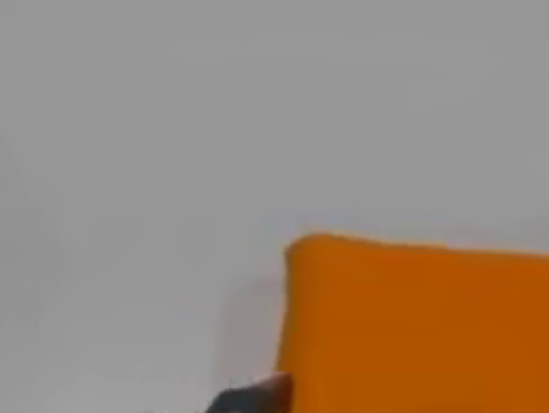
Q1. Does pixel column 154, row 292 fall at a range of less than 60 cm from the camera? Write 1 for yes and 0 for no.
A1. 1

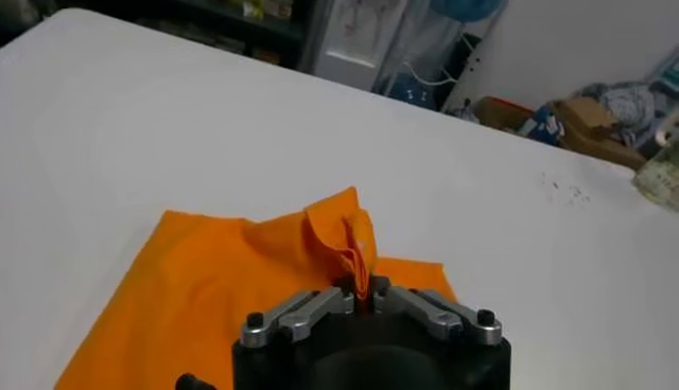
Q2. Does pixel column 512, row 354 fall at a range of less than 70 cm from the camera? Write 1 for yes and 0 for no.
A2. 1

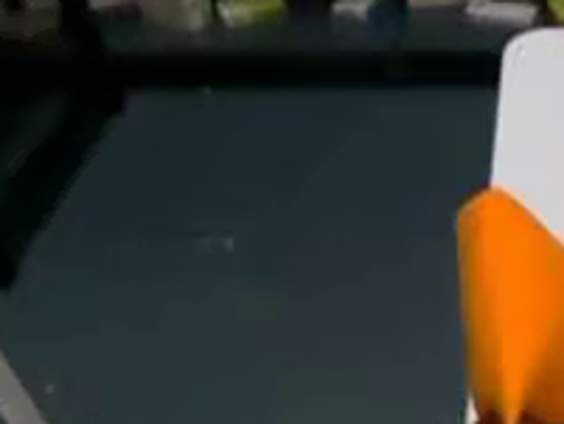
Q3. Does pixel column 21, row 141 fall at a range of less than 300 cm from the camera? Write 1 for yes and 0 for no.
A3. 1

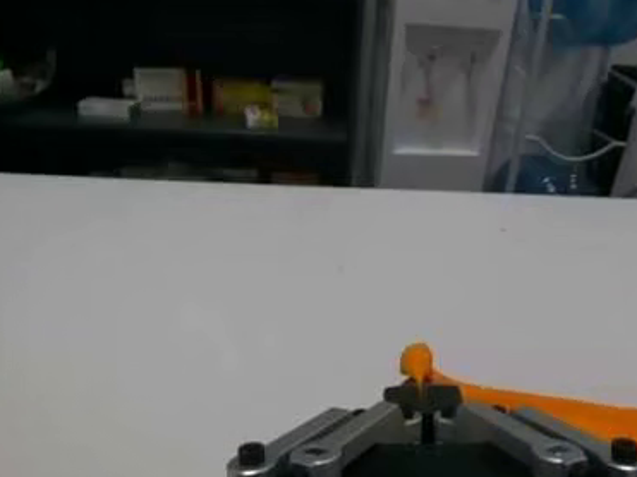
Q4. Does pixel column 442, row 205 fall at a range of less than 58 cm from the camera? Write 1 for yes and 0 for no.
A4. 1

